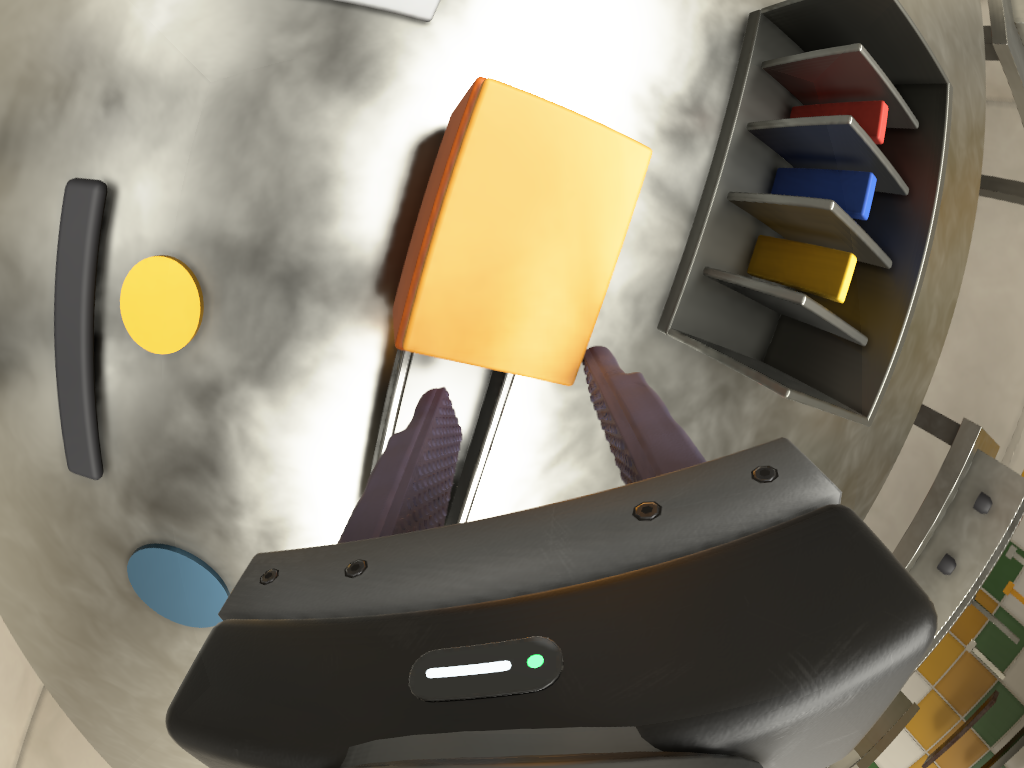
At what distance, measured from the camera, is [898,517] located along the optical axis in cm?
184.6

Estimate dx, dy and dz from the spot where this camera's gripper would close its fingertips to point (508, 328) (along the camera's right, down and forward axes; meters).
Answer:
(-0.004, -0.023, -0.033)

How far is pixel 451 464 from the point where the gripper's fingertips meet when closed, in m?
0.043

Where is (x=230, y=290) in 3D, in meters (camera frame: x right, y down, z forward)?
(-0.142, -0.047, 0.191)

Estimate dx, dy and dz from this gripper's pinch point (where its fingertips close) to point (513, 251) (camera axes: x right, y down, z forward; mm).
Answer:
(-3, -48, -43)

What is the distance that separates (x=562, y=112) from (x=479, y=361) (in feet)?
0.298

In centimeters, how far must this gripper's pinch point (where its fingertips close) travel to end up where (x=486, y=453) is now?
5.2

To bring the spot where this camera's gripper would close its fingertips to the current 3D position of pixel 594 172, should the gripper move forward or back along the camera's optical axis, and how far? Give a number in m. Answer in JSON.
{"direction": "back", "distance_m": 0.046}

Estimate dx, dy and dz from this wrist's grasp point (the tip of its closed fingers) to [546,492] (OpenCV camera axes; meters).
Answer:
(0.020, 0.068, 0.104)

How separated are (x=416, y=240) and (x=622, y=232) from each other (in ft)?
0.255

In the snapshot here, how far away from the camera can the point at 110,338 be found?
17.5cm

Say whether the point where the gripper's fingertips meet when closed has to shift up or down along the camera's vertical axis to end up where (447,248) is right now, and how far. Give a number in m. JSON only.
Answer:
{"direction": "up", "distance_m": 0.047}

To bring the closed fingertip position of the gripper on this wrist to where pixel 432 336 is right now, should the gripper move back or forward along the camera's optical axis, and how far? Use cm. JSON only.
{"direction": "back", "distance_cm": 3.9}

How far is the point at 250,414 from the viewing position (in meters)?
0.216

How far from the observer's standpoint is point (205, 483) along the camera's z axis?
0.728ft

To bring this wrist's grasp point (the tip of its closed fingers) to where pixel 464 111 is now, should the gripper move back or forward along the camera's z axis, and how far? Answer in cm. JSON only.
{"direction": "back", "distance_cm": 5.7}

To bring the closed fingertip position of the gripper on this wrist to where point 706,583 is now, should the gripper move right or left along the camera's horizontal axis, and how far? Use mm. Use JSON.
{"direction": "right", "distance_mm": 21}

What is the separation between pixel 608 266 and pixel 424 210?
7.5 centimetres

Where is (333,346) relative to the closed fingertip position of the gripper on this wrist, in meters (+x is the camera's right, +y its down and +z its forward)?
(-0.095, -0.024, 0.032)

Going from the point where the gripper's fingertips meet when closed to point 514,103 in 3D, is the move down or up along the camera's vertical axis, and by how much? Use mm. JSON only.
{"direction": "up", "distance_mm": 94}
